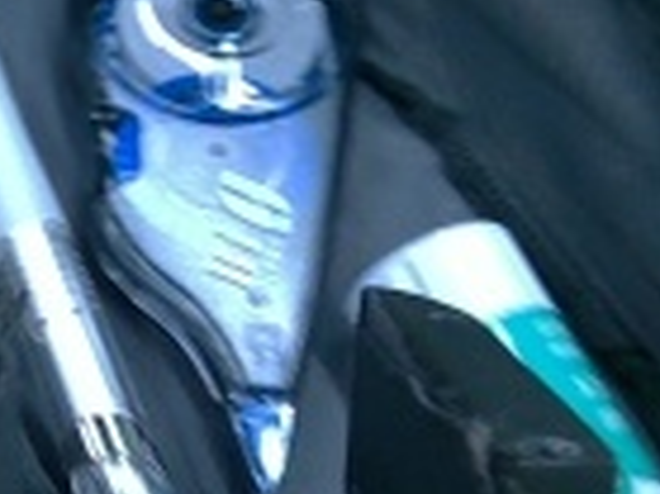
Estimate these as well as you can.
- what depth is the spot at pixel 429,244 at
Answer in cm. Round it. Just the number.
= 15
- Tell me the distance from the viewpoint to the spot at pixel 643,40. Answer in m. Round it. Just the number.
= 0.16
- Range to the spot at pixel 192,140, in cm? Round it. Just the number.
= 16
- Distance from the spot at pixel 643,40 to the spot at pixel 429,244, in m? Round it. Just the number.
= 0.04
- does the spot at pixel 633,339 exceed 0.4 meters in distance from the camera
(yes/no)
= no
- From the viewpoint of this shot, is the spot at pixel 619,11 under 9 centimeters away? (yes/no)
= no
